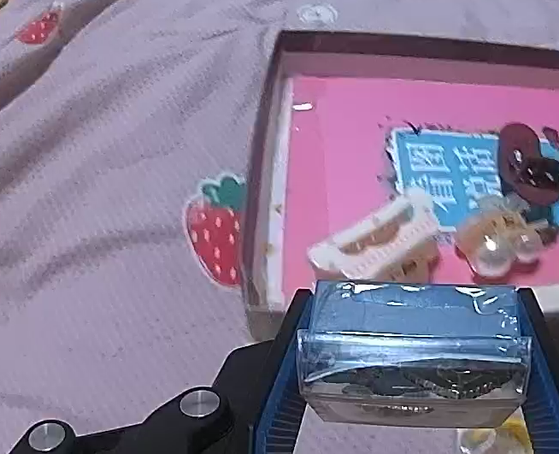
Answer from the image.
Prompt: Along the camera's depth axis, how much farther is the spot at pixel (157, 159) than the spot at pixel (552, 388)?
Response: 23.8 cm

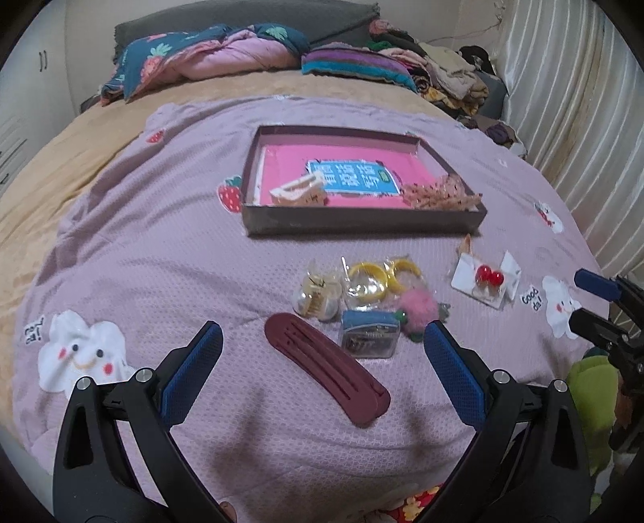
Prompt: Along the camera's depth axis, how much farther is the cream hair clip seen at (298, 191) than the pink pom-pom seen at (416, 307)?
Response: 7.8 cm

